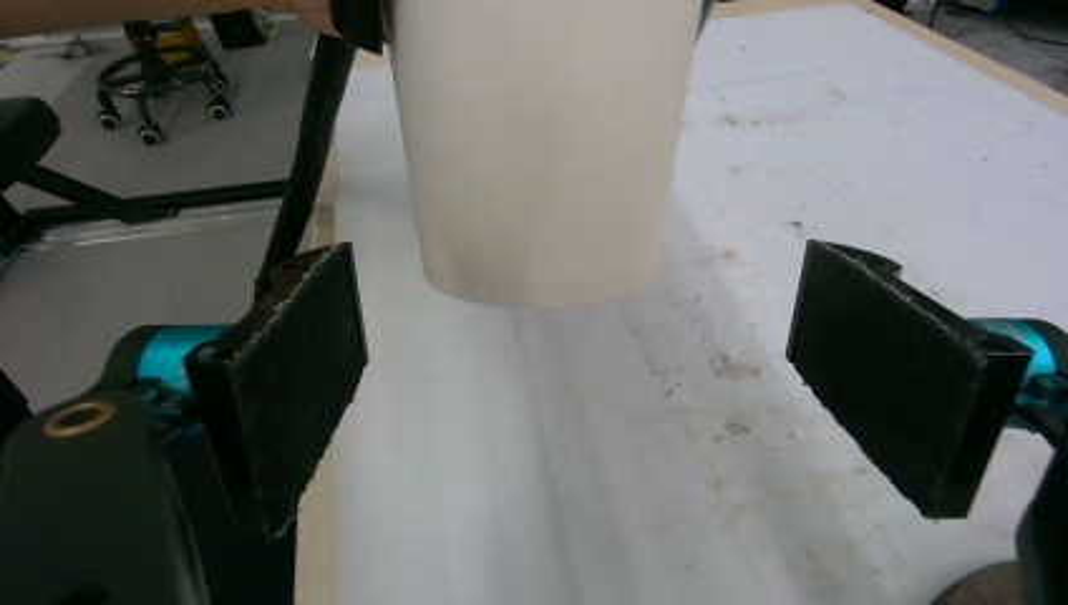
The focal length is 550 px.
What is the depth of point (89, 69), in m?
2.105
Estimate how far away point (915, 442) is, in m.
0.077
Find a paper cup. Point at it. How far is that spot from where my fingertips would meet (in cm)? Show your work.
Where the fingertips would meet: at (576, 333), depth ≈ 11.2 cm
Paper cup: at (542, 81), depth ≈ 8.9 cm
Ahead = object depth − fingertip depth = 8.9 − 11.2 = -2.3 cm
Right of the fingertips ≈ -0.7 cm
Down from the fingertips ≈ -4.2 cm
Distance = √(ahead² + right² + down²) = √((-2.3)² + (-0.7)² + (-4.2)²) = 4.8 cm
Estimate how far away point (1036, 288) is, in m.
0.271
